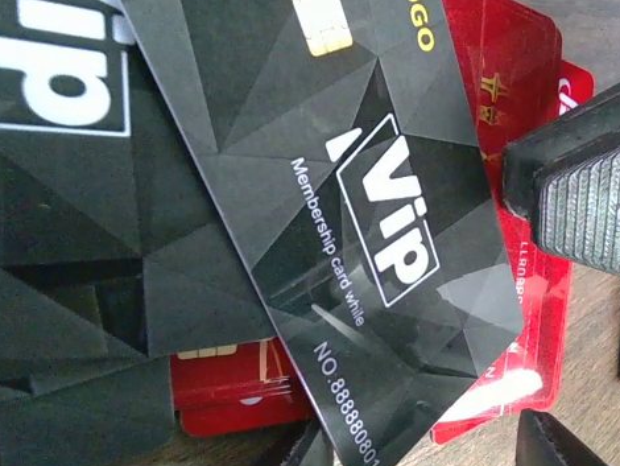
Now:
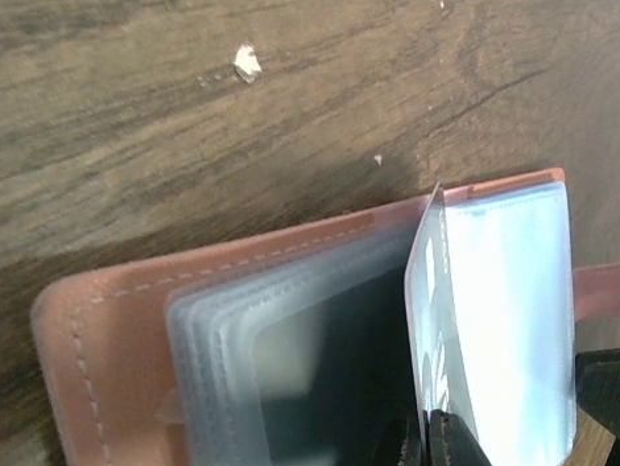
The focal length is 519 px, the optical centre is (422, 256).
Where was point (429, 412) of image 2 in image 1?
moved
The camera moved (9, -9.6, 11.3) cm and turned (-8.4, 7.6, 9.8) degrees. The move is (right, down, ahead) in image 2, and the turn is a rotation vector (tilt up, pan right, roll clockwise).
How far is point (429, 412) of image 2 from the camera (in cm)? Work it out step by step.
In image 1: it moved, so can't triangulate
Estimated depth ≈ 9.3 cm
